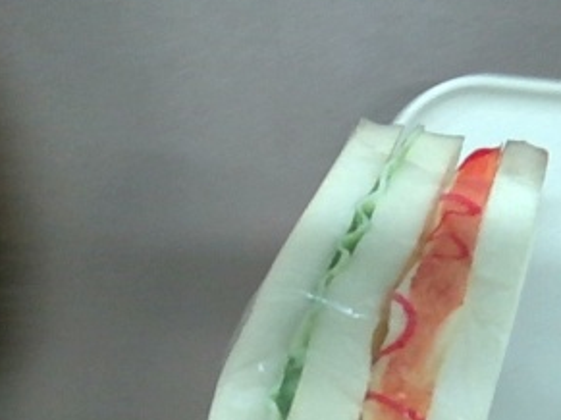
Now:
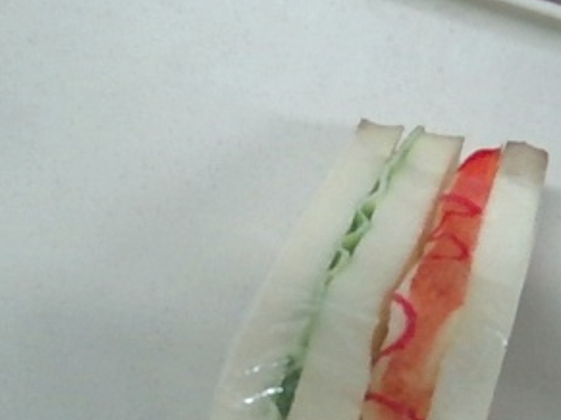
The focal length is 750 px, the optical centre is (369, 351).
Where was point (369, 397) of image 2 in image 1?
moved
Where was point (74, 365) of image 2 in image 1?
out of view
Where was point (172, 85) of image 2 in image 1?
out of view
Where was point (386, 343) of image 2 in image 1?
moved
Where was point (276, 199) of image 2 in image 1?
out of view
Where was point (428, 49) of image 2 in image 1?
out of view
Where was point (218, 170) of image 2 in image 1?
out of view
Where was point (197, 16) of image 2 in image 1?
out of view
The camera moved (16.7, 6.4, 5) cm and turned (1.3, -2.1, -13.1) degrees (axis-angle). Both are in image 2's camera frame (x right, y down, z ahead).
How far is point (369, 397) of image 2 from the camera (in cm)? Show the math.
Match in image 1: it moved, so can't triangulate
Depth ≈ 14.5 cm
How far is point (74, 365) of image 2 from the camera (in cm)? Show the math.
Match in image 1: out of view, so can't triangulate
Depth ≈ 24.6 cm
